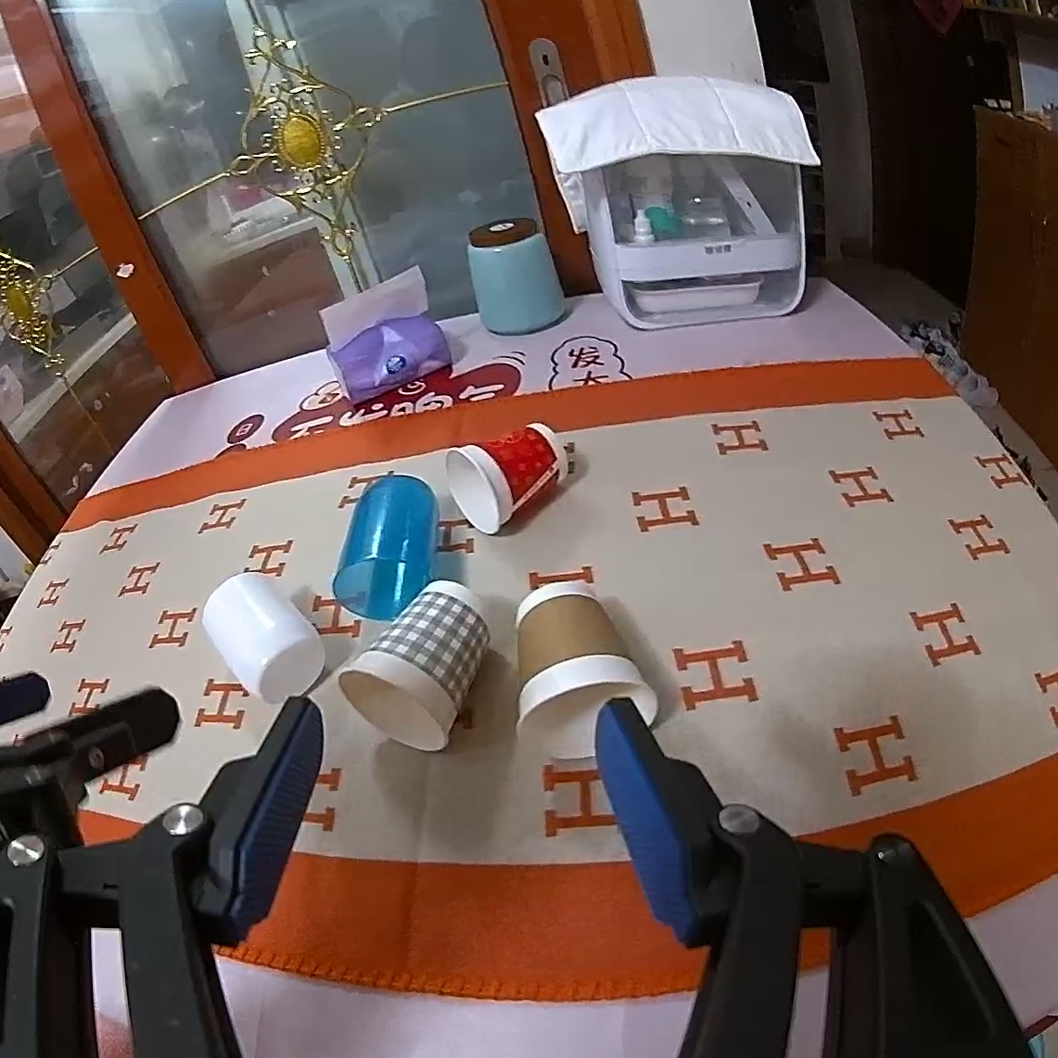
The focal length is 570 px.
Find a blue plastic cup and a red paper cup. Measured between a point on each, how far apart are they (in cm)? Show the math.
Blue plastic cup: at (388, 547), depth ≈ 38.2 cm
Red paper cup: at (506, 476), depth ≈ 41.0 cm
Difference in the image plane ≈ 9.8 cm
Depth difference = 41.0 - 38.2 = 2.8 cm
Distance = sqrt(difference in the image plane^2 + depth difference^2) = sqrt(9.8^2 + 2.8^2) = 10.2 cm
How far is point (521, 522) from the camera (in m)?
0.447
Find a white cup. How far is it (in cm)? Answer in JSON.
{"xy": [262, 633], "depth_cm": 36.2}
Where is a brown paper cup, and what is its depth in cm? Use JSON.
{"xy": [578, 664], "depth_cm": 27.3}
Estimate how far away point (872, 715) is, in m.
0.260
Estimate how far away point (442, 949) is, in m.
0.245
